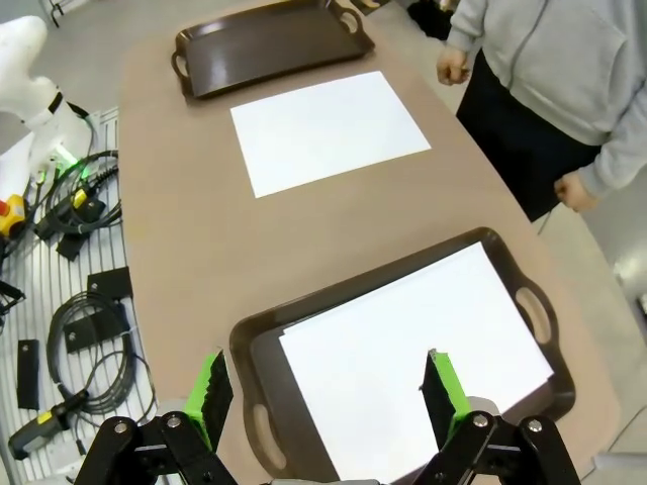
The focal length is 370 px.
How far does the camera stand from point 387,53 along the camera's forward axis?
2.232ft

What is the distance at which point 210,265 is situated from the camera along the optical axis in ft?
1.635

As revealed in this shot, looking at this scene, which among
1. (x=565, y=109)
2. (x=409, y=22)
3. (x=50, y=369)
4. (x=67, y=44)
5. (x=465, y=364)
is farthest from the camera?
(x=67, y=44)

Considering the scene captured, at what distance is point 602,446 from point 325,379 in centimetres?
43.0

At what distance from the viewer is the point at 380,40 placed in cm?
69.9

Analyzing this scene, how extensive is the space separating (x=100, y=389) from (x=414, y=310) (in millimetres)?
578

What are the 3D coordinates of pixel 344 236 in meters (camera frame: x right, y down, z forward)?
(0.026, -0.024, 0.511)

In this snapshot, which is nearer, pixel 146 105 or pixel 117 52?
pixel 146 105

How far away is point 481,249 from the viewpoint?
1.595 ft

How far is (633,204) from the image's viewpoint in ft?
5.202

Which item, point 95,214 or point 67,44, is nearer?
point 95,214

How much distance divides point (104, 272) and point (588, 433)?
0.890 metres

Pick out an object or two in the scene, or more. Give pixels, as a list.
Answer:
- stacked sheets (422, 353)

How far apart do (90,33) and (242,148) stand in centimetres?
330.0

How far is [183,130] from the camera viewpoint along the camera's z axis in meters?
0.604

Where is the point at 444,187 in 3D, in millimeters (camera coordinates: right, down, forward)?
(184, -103, 542)

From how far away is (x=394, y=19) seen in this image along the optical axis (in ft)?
7.212

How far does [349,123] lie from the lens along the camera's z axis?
23.49 inches
